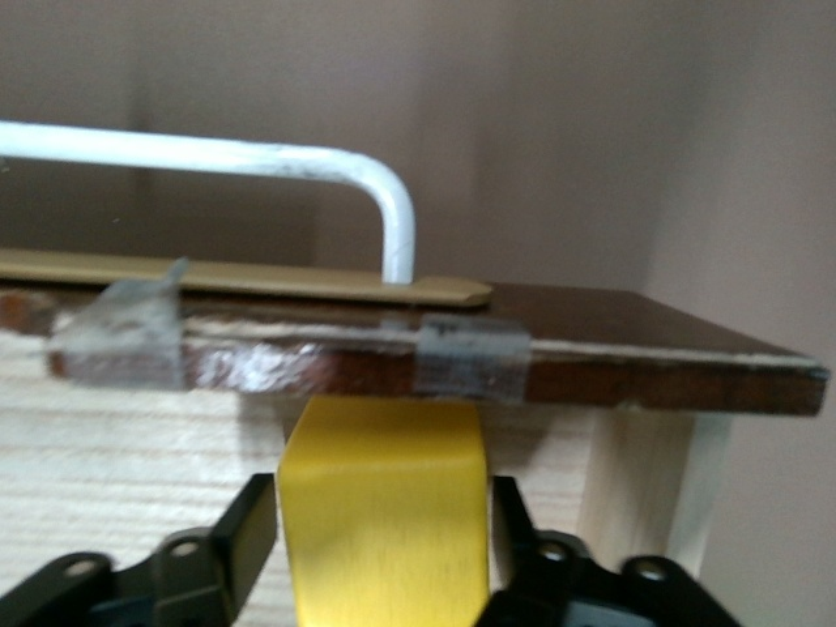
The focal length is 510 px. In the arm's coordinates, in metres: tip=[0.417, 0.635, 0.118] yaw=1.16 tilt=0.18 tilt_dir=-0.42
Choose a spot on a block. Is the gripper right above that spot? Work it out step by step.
Block: at (384, 476)
Going straight down, the gripper lands at: (388, 499)
Gap right in the picture ≈ 0.002 m
Gap up in the picture ≈ 0.029 m
Picture right, in the arm's axes = (cos(yaw), sin(yaw)) = (cos(1.16), sin(1.16)) = (0.399, 0.917)
Picture up, in the arm's axes = (-sin(yaw), cos(yaw)) = (-0.917, 0.399)
Move = gap right * picture right + gap up * picture up = 0.002 * (0.399, 0.917) + 0.029 * (-0.917, 0.399) = (-0.026, 0.013) m
New position = tip + move = (0.417, 0.635) + (-0.026, 0.013) = (0.391, 0.648) m
Length of the move = sqrt((-0.026)^2 + 0.013^2) = 0.029 m
Lined up (within 0.02 m)? 0.029 >= 0.02, so no
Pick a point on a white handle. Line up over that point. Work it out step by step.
White handle: at (47, 143)
Going straight down, the gripper lands at: (388, 499)
Gap right in the picture ≈ -0.075 m
Gap up in the picture ≈ 0.109 m
Picture right, in the arm's axes = (cos(yaw), sin(yaw)) = (cos(1.16), sin(1.16)) = (0.399, 0.917)
Picture up, in the arm's axes = (-sin(yaw), cos(yaw)) = (-0.917, 0.399)
Move = gap right * picture right + gap up * picture up = -0.075 * (0.399, 0.917) + 0.109 * (-0.917, 0.399) = (-0.130, -0.025) m
New position = tip + move = (0.417, 0.635) + (-0.130, -0.025) = (0.287, 0.610) m
Length of the move = sqrt((-0.130)^2 + (-0.025)^2) = 0.132 m
Lined up before moving (within 0.02 m)? 0.132 >= 0.02, so no
